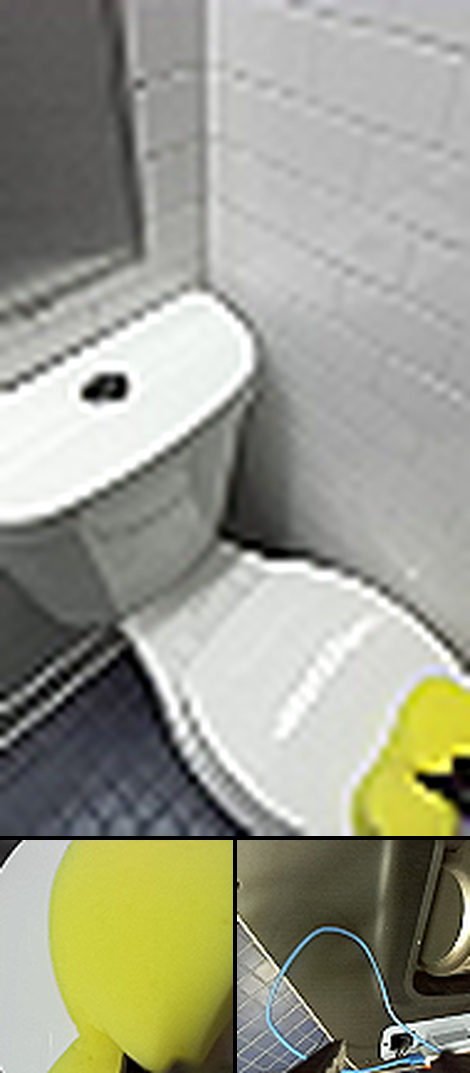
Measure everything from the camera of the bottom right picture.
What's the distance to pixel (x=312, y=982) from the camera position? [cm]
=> 24
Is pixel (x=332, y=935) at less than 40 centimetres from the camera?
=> yes
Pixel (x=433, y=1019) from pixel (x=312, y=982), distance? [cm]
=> 19
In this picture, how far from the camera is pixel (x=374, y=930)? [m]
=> 0.25
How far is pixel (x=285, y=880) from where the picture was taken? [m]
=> 0.21
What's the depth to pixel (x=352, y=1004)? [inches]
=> 11
